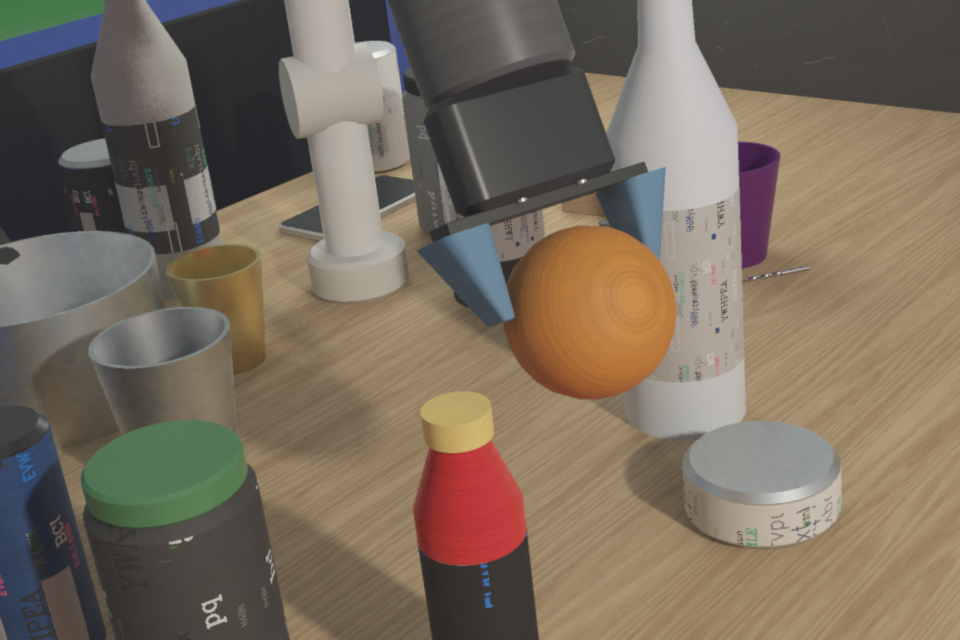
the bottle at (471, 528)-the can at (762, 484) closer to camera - the bottle
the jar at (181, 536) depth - 57.4cm
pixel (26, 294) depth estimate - 103.1cm
